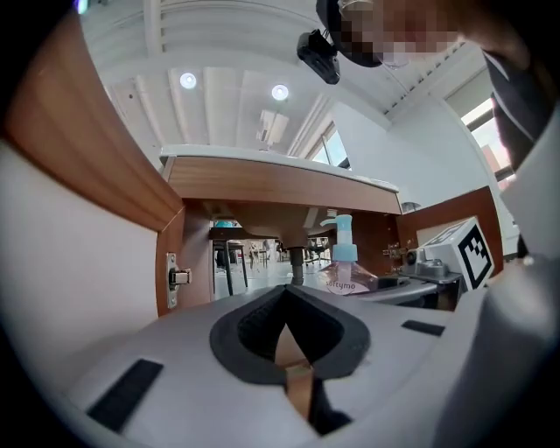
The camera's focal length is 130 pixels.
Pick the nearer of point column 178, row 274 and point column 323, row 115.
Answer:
Point column 178, row 274, I think.
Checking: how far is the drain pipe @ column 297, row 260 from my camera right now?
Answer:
Looks like 37cm.
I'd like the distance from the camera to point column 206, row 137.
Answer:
536cm from the camera.
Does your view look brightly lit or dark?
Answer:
Brightly lit
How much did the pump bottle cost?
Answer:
I can't tell its price from a photo.
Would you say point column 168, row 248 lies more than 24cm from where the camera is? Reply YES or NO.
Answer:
NO.
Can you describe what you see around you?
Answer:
I'm looking into a wooden cabinet with a white top, with a pump bottle with a light blue top inside and a white cube with a black-and-white marker on the right. Above it is a bright room with a white ceiling and round lights. A person's arm reaches in at the upper right, and a dark gripper part is in front of me.
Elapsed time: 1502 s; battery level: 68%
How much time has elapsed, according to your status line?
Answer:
1502 s
